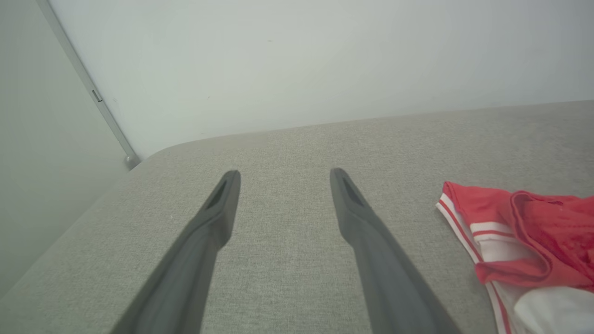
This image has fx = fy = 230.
**Question:** Depth estimate for the point at (411, 225), please. Measure in millimeters.
**Answer:** around 222 mm

**Question:** Which is nearer to us in this shot, the point at (415, 170) or the point at (267, 231)?
**Answer:** the point at (267, 231)

**Question:** What's the depth of the point at (440, 133) in this frame? Measure in millimeters.
**Answer:** around 357 mm

**Question:** Compute the depth of the point at (469, 177) in camera coordinates. Measure in millimeters.
**Answer:** around 260 mm

**Question:** Please report the distance between the lens and the point at (283, 198). Measure in millimeters.
**Answer:** around 282 mm

**Question:** Quick one: depth of the point at (394, 114)? Measure in millimeters.
**Answer:** around 634 mm

